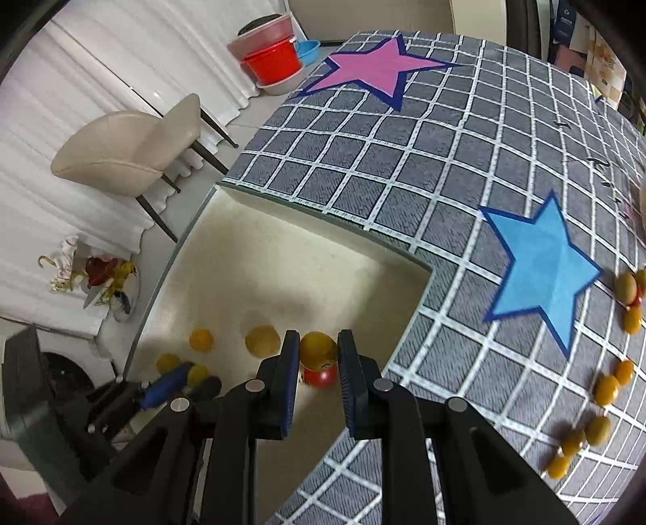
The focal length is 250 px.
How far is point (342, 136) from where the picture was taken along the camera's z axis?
0.221 m

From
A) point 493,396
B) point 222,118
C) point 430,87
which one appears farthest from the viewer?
point 222,118

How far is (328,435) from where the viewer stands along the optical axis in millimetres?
148

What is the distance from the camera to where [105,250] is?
3.559ft

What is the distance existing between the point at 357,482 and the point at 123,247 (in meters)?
1.658

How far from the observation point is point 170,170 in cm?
119.7

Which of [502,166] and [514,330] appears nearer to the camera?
[514,330]

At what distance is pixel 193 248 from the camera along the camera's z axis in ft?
0.738

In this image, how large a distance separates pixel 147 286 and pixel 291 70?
4.871 ft

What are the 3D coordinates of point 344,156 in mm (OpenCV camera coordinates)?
(26, -113, 214)

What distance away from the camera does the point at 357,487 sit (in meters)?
0.130

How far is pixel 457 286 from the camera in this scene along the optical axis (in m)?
0.150

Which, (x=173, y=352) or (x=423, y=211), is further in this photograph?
(x=173, y=352)

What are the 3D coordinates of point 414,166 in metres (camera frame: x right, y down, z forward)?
(0.083, -0.094, 0.186)

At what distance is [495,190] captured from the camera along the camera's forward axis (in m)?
0.154

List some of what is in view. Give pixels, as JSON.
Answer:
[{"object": "blue star", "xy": [541, 275]}, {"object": "red tomato", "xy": [320, 376]}]

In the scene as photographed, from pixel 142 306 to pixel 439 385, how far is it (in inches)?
56.91

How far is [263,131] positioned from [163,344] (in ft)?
0.910
